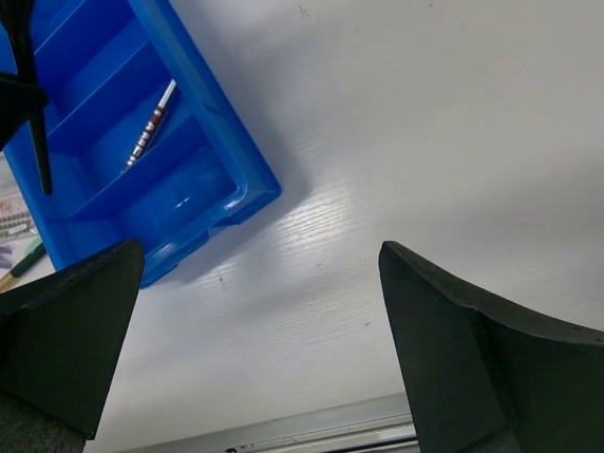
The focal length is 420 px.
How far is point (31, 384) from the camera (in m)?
0.086
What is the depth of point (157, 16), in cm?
35.8
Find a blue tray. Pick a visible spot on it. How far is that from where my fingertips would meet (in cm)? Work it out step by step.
Where the fingertips would meet: pixel (259, 249), depth ≈ 14.9 cm
Blue tray: pixel (112, 41), depth ≈ 44.4 cm
Forward = object depth − fingertip depth = 44.4 − 14.9 = 29.5 cm
Right of the fingertips ≈ -17.0 cm
Down from the fingertips ≈ -18.6 cm
Straight-line distance = √(forward² + right² + down²) = √(29.5² + (-17.0)² + (-18.6)²) = 38.8 cm
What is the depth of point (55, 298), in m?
0.096
